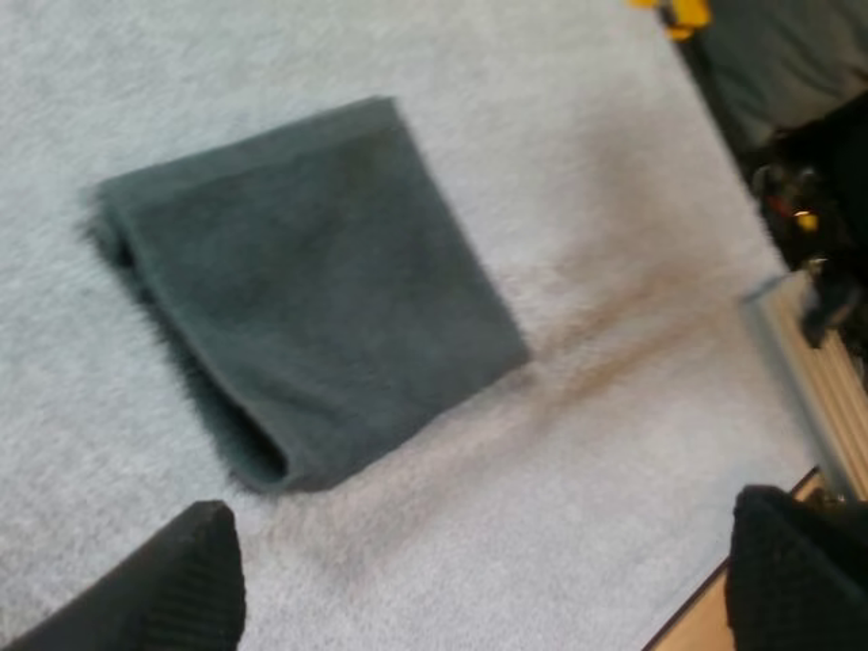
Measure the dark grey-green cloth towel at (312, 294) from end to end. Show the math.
True size ≈ 14.3 cm
Endpoints: (231, 146), (395, 445)
Size in pixels = sqrt((395 - 231)^2 + (445 - 146)^2) = 341 px
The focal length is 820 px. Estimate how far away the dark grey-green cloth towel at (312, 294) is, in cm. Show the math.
Distance = focal length * true size / size in pixels = 820 * 14.3 / 341 = 34.4 cm
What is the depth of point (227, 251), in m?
0.330
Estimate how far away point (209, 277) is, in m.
0.322
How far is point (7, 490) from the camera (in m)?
0.256
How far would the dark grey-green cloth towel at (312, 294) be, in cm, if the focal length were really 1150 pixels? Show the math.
Distance = focal length * true size / size in pixels = 1150 * 14.3 / 341 = 48.2 cm
